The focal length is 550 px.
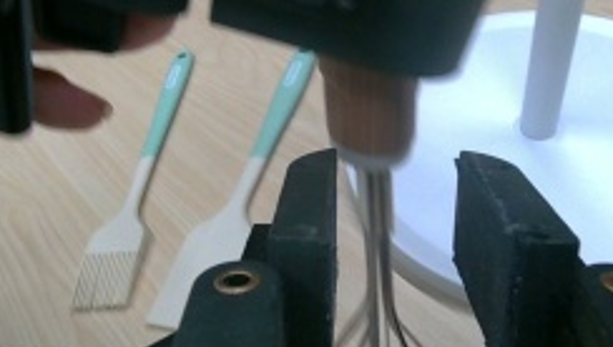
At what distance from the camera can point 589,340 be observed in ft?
0.26

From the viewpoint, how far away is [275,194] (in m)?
0.30

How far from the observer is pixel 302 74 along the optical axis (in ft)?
1.17

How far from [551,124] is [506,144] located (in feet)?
0.08

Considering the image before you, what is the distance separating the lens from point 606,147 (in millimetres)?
264

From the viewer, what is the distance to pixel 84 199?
0.34 metres

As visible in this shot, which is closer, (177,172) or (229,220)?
(229,220)

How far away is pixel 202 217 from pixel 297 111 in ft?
0.30

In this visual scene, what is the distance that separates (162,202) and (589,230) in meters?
0.23

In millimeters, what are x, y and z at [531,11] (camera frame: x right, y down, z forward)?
(148, -106, 344)

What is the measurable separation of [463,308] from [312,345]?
16.0cm

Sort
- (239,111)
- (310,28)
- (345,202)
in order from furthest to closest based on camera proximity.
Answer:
(239,111) → (345,202) → (310,28)

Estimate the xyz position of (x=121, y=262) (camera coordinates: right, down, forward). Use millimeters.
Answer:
(-94, 46, 290)

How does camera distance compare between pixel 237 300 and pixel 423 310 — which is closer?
pixel 237 300

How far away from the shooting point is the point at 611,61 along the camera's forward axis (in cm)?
30.1

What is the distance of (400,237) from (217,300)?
18.1 cm

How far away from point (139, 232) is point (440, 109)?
17.9 centimetres

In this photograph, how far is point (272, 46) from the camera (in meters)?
0.40

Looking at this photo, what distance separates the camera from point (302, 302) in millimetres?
95

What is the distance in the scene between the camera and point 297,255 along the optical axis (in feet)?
0.30

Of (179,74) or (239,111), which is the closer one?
(239,111)

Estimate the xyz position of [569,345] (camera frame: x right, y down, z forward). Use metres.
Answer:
(0.045, 0.029, 0.090)

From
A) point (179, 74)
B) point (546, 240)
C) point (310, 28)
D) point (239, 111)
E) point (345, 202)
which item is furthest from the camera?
point (179, 74)
